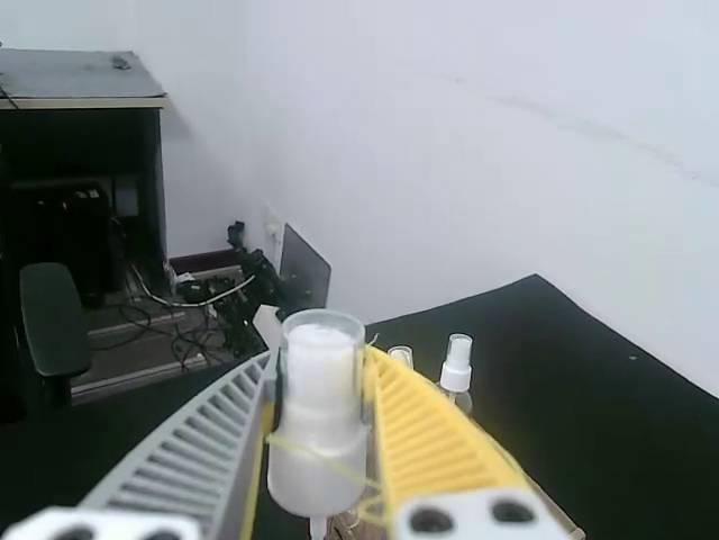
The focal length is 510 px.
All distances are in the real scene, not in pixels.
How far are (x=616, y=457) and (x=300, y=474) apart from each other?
51.4cm

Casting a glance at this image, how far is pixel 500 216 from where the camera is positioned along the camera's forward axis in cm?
86.8

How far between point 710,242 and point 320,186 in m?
0.992

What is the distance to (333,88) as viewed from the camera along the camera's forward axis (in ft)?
4.225

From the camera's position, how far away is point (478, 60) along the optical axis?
2.799 feet

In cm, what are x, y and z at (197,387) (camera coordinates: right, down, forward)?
(-15.5, 12.8, 53.0)

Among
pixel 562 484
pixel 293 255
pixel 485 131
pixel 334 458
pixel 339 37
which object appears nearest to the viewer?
pixel 334 458

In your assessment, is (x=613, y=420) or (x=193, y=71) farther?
(x=193, y=71)

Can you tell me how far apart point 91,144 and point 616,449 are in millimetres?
1843

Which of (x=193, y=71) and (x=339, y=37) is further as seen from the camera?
(x=193, y=71)

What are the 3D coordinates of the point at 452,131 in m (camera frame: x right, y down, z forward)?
(0.192, -0.243, 0.935)

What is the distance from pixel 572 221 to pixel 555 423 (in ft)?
1.048

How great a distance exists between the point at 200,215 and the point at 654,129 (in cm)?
170.9

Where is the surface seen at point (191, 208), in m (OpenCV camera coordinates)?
(-0.613, -0.217, 2.017)

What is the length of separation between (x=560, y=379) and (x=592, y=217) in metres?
0.243

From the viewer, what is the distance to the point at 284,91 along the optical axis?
60.49 inches

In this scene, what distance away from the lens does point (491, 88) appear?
0.839m

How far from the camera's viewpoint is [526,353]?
2.169 ft

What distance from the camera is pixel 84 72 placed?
1.654 meters

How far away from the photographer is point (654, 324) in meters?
0.667

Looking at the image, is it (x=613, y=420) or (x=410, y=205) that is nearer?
(x=613, y=420)

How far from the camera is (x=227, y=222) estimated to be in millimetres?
2082

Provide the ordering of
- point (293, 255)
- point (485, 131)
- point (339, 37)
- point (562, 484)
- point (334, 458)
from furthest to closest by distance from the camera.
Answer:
point (293, 255)
point (339, 37)
point (485, 131)
point (562, 484)
point (334, 458)
